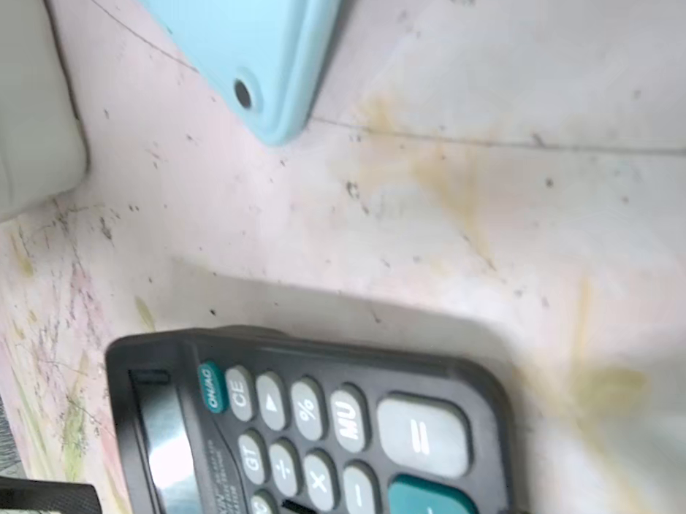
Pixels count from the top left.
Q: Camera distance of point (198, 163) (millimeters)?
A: Point (198, 163) sits about 185 millimeters away.
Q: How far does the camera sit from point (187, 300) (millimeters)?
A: I'd say 216 millimeters.
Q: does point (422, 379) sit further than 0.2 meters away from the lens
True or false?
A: false
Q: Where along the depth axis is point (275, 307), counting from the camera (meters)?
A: Approximately 0.174 meters.
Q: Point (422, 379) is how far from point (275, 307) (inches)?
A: ~2.8 inches
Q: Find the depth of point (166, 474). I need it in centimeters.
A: It's roughly 18.1 centimeters from the lens.
